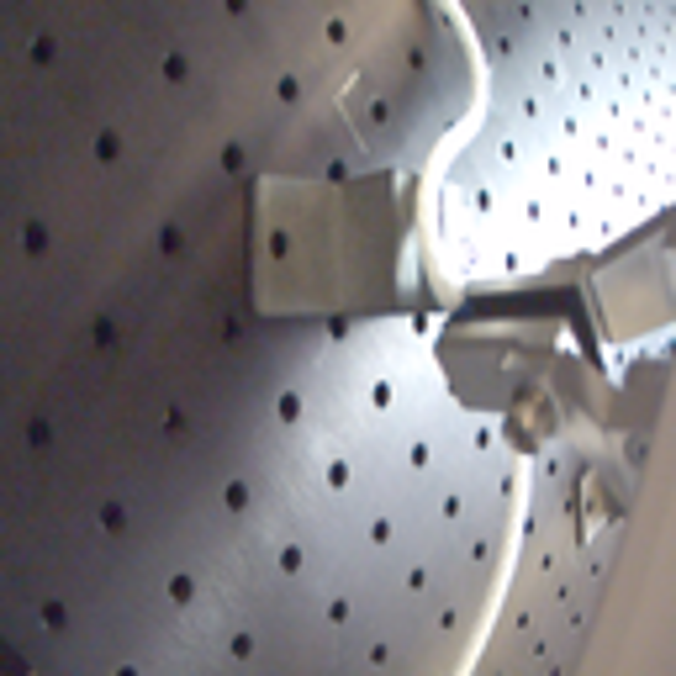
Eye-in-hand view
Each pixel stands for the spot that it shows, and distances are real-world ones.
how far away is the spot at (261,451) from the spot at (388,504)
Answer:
5.0 cm
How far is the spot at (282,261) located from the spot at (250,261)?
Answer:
0.9 cm
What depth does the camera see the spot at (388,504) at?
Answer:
18.1 cm
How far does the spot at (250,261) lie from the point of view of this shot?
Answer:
14.6 cm
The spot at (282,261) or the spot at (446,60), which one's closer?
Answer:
The spot at (282,261)
